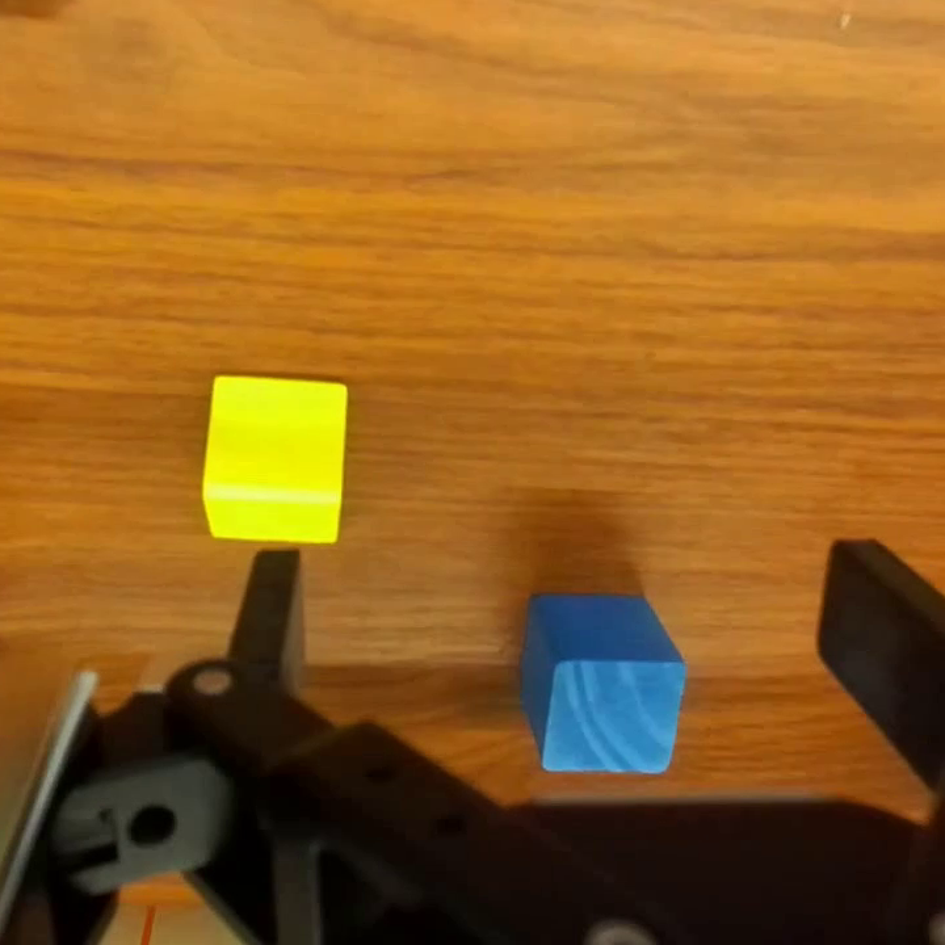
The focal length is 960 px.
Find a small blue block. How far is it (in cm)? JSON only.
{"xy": [599, 654], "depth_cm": 21.2}
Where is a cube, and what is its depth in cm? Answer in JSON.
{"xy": [273, 481], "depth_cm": 20.2}
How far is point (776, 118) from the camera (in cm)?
19.9
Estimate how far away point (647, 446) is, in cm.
22.5
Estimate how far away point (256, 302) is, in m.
0.21
